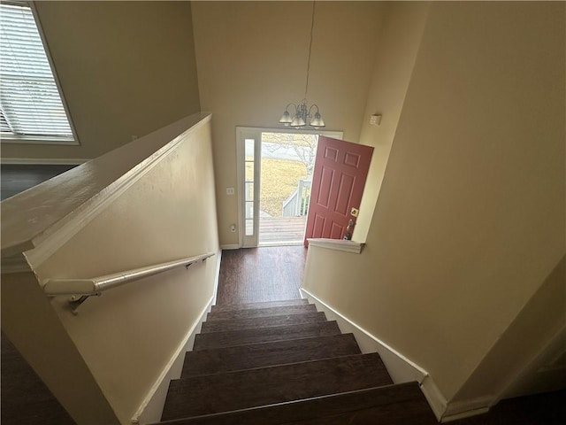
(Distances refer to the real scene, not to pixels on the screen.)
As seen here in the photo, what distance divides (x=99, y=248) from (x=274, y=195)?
21.2 feet

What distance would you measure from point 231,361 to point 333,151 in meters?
2.76

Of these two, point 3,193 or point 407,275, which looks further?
point 3,193

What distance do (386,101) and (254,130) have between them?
166cm

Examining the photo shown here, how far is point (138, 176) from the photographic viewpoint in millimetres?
911

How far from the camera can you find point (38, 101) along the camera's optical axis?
3082 millimetres

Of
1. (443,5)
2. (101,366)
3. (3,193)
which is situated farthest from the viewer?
(3,193)

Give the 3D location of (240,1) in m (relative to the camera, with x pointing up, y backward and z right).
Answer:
(2.25, -2.46, -0.46)

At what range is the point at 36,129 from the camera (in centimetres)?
318

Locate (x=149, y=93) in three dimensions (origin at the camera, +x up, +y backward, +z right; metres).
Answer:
(1.65, -3.19, -1.84)

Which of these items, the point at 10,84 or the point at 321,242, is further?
the point at 10,84

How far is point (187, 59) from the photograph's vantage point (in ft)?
10.1

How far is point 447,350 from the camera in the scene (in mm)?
1016

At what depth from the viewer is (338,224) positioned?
348cm

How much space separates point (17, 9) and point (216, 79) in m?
2.39

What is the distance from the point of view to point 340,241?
6.97ft

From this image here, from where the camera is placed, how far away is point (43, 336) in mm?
561

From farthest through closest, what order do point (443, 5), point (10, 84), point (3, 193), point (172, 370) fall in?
point (10, 84)
point (3, 193)
point (172, 370)
point (443, 5)

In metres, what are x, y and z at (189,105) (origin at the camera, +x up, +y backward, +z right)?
(1.53, -3.32, -1.34)

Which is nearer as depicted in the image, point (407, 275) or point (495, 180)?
point (495, 180)

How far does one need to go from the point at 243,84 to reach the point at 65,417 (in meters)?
3.10

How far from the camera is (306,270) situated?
3.10m

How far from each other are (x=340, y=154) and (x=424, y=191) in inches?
85.1
